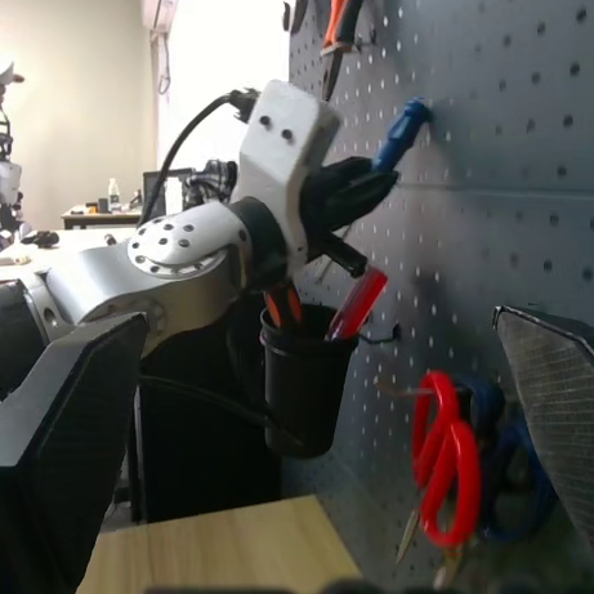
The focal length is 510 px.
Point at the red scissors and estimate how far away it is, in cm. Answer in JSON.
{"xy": [445, 451], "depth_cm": 28.0}
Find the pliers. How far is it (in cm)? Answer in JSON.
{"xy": [339, 40], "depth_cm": 41.4}
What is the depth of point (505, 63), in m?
0.271
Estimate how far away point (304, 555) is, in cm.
52.5
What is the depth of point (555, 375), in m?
0.085
